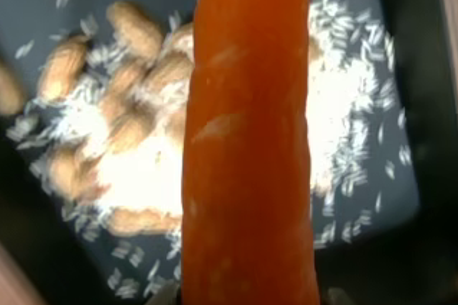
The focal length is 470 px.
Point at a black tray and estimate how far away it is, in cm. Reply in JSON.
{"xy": [401, 263], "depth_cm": 22.6}
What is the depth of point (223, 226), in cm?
7.7
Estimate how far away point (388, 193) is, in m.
0.228
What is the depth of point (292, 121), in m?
0.082
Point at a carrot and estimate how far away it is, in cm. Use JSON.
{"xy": [250, 292], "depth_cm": 7.4}
